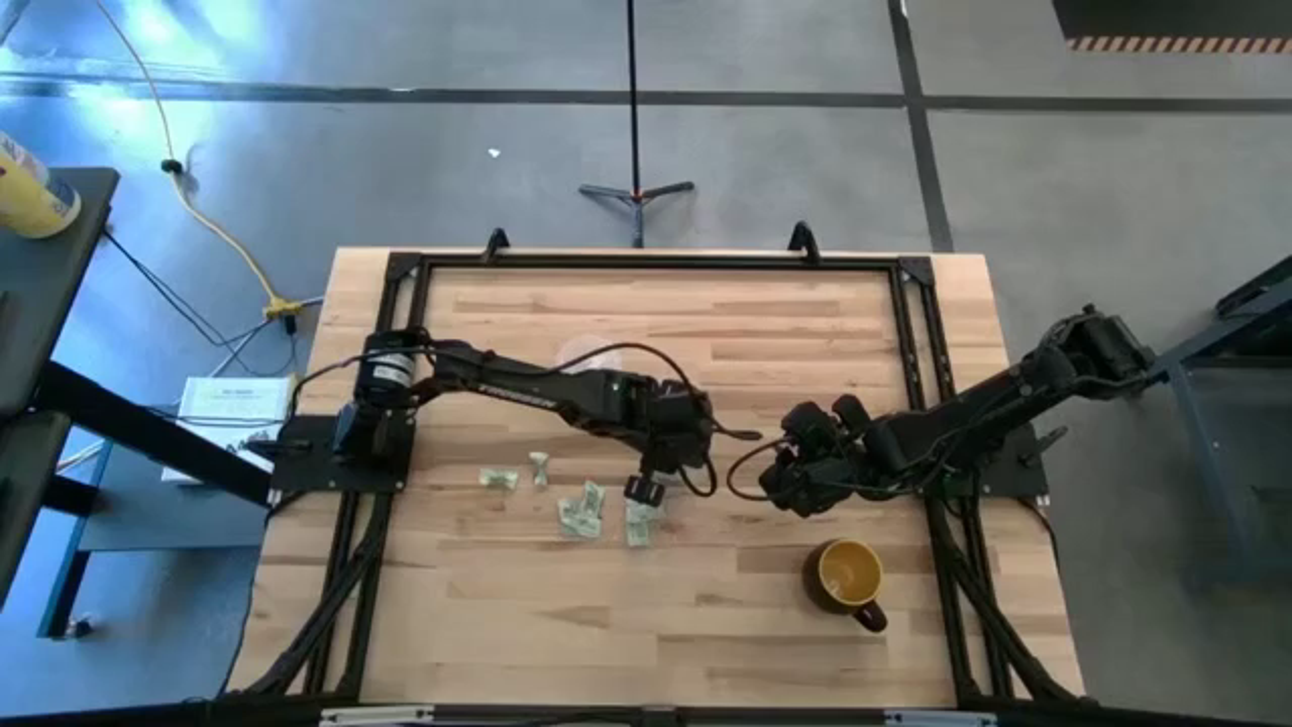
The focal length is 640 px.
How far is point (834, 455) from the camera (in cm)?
83.5
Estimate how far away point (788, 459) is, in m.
0.909
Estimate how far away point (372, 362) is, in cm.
69.7
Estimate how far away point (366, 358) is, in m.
0.703
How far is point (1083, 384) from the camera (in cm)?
66.5
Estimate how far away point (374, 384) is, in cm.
68.6
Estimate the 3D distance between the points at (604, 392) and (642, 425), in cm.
6.3
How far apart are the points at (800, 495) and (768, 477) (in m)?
0.096
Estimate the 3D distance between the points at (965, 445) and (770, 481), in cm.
27.6
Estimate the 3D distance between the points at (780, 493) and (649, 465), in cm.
18.5
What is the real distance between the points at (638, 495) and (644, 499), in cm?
1.1
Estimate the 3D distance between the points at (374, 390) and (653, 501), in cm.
39.2
